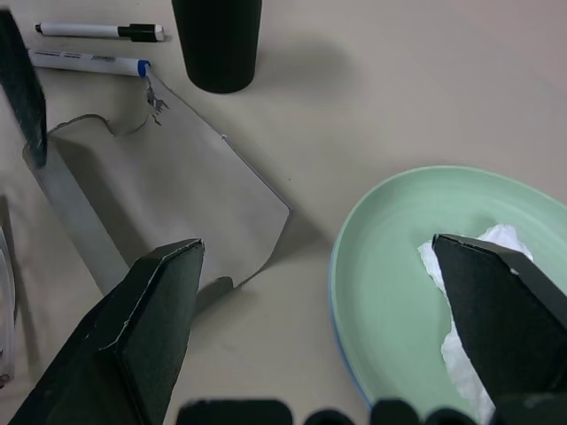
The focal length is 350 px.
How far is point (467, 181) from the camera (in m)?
0.237
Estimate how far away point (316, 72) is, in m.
0.312
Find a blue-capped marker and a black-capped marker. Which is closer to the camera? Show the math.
Blue-capped marker: at (86, 63), depth ~ 27.2 cm
Black-capped marker: at (99, 32), depth ~ 30.2 cm
Compare the depths: 27.2 < 30.2
Closer to the camera: blue-capped marker
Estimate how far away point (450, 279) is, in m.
0.093
